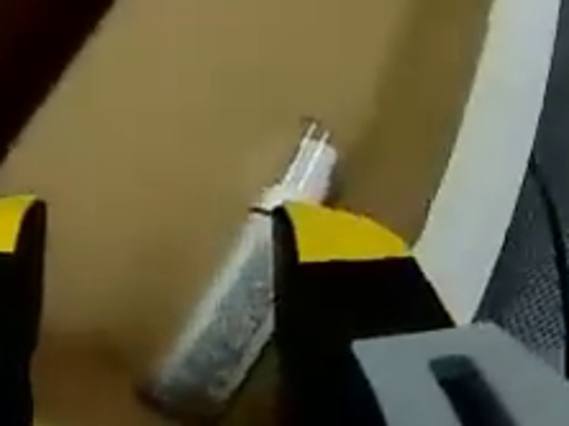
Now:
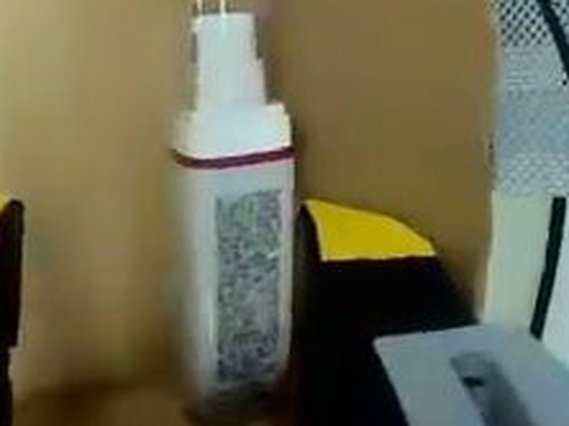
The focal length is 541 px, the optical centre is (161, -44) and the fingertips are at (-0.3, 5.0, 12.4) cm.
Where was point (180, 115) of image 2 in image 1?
[268, 186]
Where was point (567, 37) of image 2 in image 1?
out of view
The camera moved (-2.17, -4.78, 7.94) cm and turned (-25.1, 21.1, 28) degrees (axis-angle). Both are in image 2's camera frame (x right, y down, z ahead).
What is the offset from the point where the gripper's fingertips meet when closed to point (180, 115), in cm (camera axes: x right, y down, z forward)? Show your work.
In image 1: (268, 186)
Lens distortion: too large to triangulate
Estimated depth ~ 14.7 cm
Right of the camera = (x - centre x) * depth / focal length = (180 - 161) * 14.7 / 541 = 0.5 cm
Down from the camera = (y - centre y) * depth / focal length = (115 - (-44)) * 14.7 / 541 = 4.3 cm
From the fingertips = (right, down, depth) - fingertips = (0.5, 4.3, 14.7) - (-0.3, 5.0, 12.4) = (0.8, -0.7, 2.3) cm
If I closed now, would that point be between the fingertips? no
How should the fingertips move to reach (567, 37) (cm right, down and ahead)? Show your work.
In image 1: out of view, so can't triangulate
Estimated depth ~ 18.5 cm
Right of the camera ~ 17.7 cm
Down from the camera ~ 3.5 cm
From the fingertips = (right, down, depth) - fingertips = (17.7, 3.5, 18.5) - (-0.3, 5.0, 12.4) = (18.0, -1.5, 6.1) cm
If I closed now, would that point be between the fingertips? no
